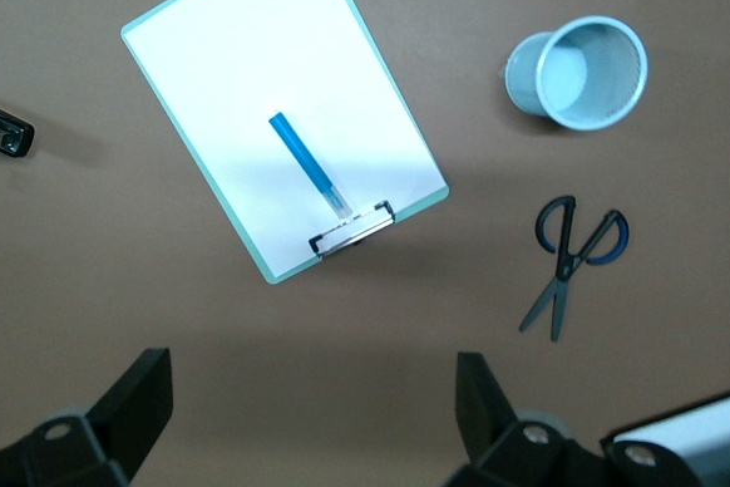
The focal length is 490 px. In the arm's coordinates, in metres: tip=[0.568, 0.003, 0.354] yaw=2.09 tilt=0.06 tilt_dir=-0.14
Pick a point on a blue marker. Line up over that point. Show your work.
Blue marker: pixel (279, 122)
Spot straight below the gripper: (348, 190)
Gap right in the image: about -0.069 m
Gap up in the image: about 0.072 m
Image right, in the arm's axes = (cos(yaw), sin(yaw)) = (cos(2.09), sin(2.09)) = (-0.496, 0.868)
Image up, in the arm's axes = (-sin(yaw), cos(yaw)) = (-0.868, -0.496)
Move = gap right * image right + gap up * image up = -0.069 * (-0.496, 0.868) + 0.072 * (-0.868, -0.496) = (-0.028, -0.096) m
Goal = tip + move = (0.568, 0.003) + (-0.028, -0.096) = (0.540, -0.093) m
Length of the move = sqrt((-0.028)^2 + (-0.096)^2) = 0.100 m
Lined up already (within 0.02 m)? 0.100 >= 0.02, so no
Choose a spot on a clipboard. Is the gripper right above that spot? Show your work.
Clipboard: pixel (267, 38)
Spot straight below the gripper: (348, 190)
Gap right in the image: about -0.079 m
Gap up in the image: about 0.156 m
Image right, in the arm's axes = (cos(yaw), sin(yaw)) = (cos(2.09), sin(2.09)) = (-0.496, 0.868)
Image up, in the arm's axes = (-sin(yaw), cos(yaw)) = (-0.868, -0.496)
Move = gap right * image right + gap up * image up = -0.079 * (-0.496, 0.868) + 0.156 * (-0.868, -0.496) = (-0.096, -0.146) m
Goal = tip + move = (0.568, 0.003) + (-0.096, -0.146) = (0.472, -0.143) m
Length of the move = sqrt((-0.096)^2 + (-0.146)^2) = 0.175 m
Lined up (within 0.02 m)? 0.175 >= 0.02, so no
